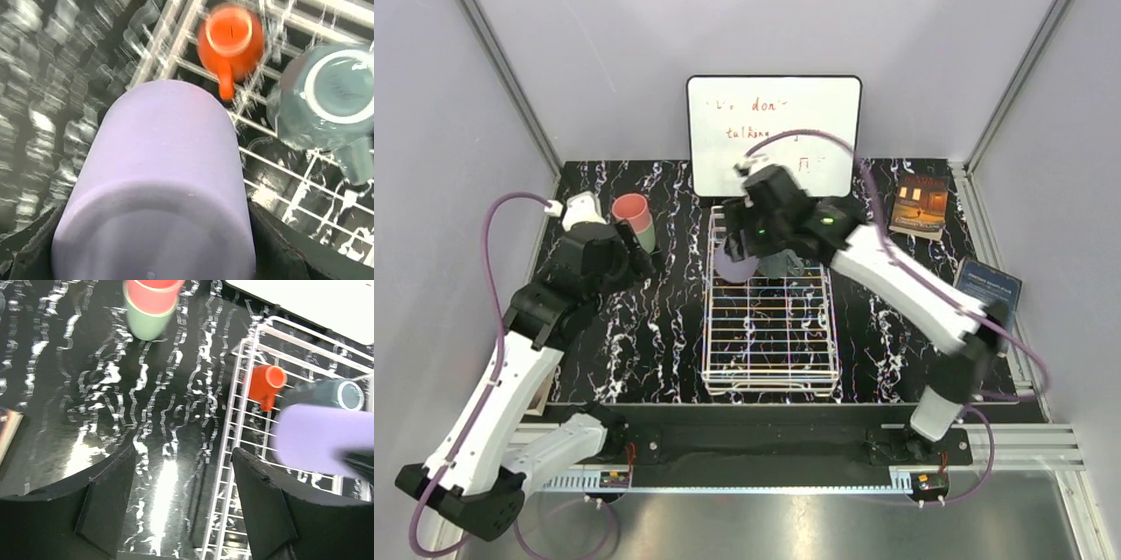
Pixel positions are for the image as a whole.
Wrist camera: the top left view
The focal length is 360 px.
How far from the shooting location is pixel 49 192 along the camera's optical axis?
43.7cm

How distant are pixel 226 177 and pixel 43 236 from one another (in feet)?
0.196

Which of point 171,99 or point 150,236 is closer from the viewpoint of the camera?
point 150,236

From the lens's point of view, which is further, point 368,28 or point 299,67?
point 368,28

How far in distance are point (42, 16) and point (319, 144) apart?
362 millimetres

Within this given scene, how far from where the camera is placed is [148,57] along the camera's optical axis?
1.385ft

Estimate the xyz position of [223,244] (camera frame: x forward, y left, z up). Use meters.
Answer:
(0.104, -0.011, -0.031)

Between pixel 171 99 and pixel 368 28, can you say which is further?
pixel 368 28

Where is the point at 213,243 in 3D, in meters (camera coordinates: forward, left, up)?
(0.104, -0.008, -0.031)

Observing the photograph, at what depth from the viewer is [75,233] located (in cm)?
10.1

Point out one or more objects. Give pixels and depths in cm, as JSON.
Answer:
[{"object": "handle", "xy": [358, 162], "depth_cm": 27.8}, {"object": "small orange-red cup", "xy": [232, 36], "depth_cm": 30.9}, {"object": "tall lavender plastic cup", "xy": [166, 159], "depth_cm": 11.0}]

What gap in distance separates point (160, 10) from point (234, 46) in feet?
0.499

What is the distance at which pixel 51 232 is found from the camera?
0.105 meters

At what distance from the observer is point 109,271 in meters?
0.105

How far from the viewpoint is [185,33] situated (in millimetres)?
416

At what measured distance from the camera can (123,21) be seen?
0.428 metres

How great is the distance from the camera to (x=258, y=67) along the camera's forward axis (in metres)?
0.404

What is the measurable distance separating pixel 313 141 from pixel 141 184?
0.196 m
